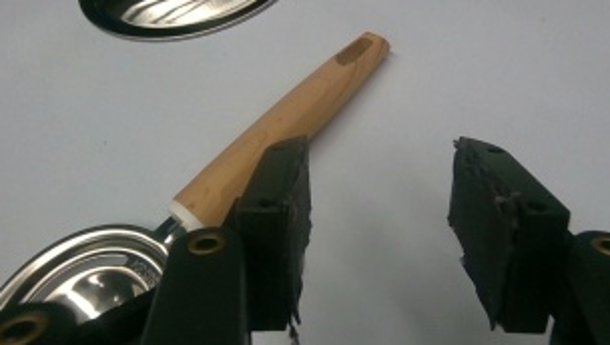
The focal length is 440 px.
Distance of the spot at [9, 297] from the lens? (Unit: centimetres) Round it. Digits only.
16

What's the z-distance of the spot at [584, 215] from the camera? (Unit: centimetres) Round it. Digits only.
15

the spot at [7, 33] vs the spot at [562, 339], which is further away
spot at [7, 33]

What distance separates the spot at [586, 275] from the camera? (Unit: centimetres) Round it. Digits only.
6

